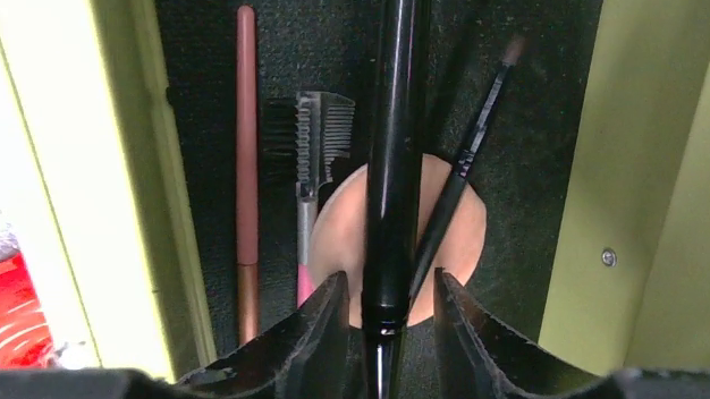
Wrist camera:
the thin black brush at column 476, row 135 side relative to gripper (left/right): Right
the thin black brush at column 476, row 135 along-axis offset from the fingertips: 3.5 cm
